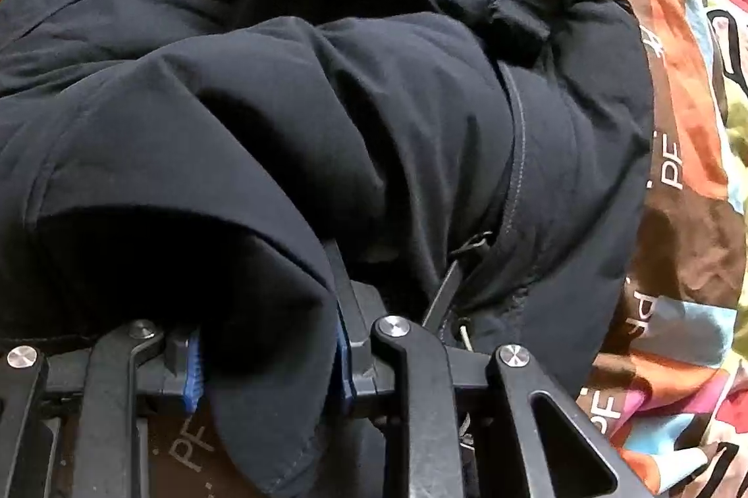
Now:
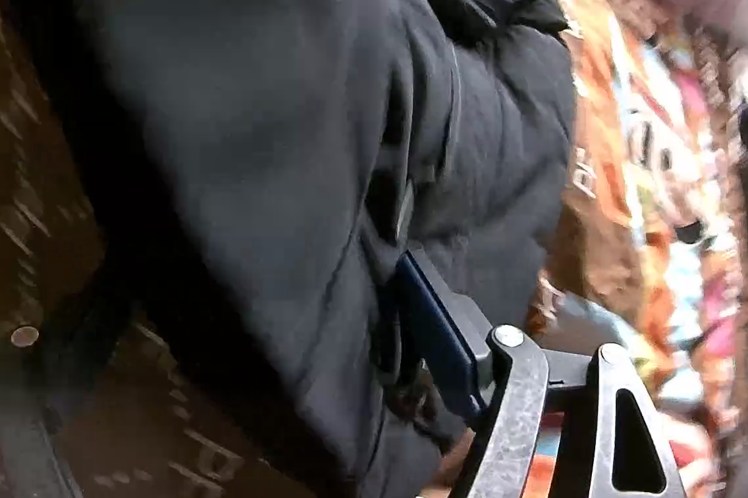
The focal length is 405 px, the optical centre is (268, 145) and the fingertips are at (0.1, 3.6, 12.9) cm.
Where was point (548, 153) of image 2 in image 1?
[627, 160]
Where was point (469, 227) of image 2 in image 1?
[530, 282]
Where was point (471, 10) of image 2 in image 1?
[518, 27]
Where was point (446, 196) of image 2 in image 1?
[504, 260]
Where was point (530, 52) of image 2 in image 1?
[592, 40]
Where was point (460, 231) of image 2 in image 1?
[518, 291]
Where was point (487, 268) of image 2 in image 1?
[548, 320]
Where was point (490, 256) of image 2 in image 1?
[553, 307]
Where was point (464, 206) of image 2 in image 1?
[525, 263]
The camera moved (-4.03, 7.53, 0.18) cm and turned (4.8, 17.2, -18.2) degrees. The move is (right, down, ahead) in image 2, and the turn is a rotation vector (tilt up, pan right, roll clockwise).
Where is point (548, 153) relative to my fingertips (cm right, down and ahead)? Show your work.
Match in image 1: (627, 160)
Lens distortion: too large to triangulate
Estimated depth: about 18.7 cm
Right of the camera: about 15.8 cm
Down from the camera: about 0.4 cm
Offset = (right, down, depth) - fingertips = (15.8, 0.4, 18.7) - (0.1, 3.6, 12.9) = (15.7, -3.2, 5.8) cm
Between the fingers? no
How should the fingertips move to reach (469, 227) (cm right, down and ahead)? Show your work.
Match in image 1: (530, 282)
Lens distortion: too large to triangulate
Estimated depth: about 15.6 cm
Right of the camera: about 8.7 cm
Down from the camera: about 3.5 cm
Offset = (right, down, depth) - fingertips = (8.7, 3.5, 15.6) - (0.1, 3.6, 12.9) = (8.6, -0.1, 2.7) cm
Between the fingers? no
